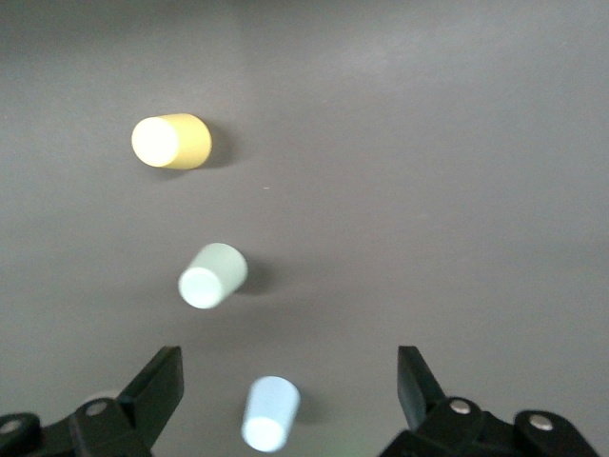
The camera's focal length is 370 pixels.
(1) Tell me the distance from the viewpoint to pixel [410, 296]. Answer in mm.
Solution: 527mm from the camera.
(2) depth from camera for the blue cup at [269, 414]
Answer in mm.
Solution: The blue cup at [269, 414] sits about 499mm away.
(3) Can you tell how far pixel [579, 413] is from the camera? Answer in mm.
Solution: It's 547mm away.
(4) how far is the blue cup at [269, 414] from pixel [397, 24] in real life
Answer in mm.
Solution: About 532mm apart.
